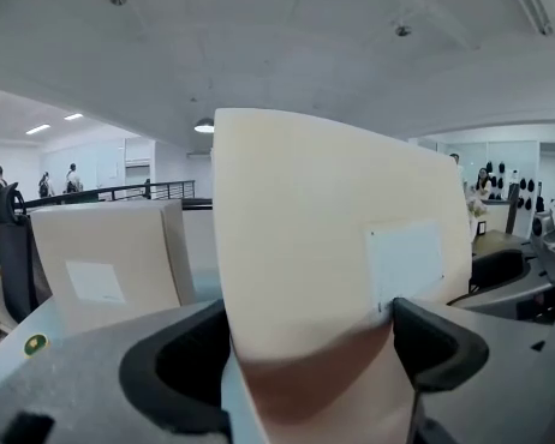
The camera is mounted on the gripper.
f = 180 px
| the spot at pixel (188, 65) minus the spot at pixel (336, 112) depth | -6.3 feet |
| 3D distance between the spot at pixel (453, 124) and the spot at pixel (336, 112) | 11.7 feet |
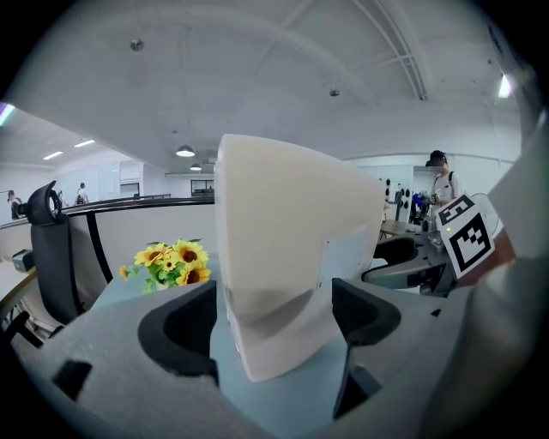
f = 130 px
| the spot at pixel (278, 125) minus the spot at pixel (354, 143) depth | 3.5 feet |
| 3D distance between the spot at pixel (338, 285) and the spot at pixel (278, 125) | 16.8 feet |
